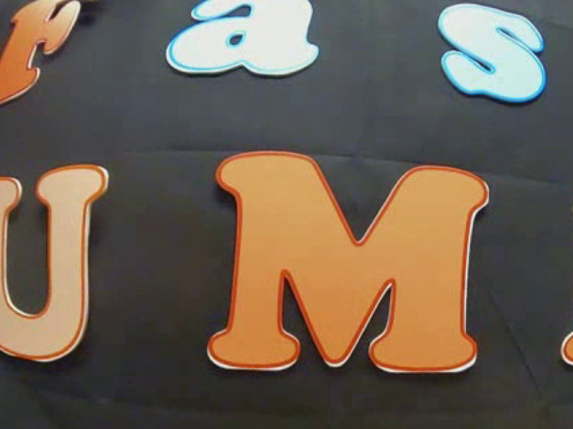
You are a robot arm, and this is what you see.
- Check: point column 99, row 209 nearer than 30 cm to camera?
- No
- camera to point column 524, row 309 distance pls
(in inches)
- 20.9 in
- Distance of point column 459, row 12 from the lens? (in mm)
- 629 mm
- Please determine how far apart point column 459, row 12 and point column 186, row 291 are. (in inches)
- 26.4 in
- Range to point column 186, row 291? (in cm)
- 55.2 cm
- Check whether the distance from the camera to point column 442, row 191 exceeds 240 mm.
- Yes
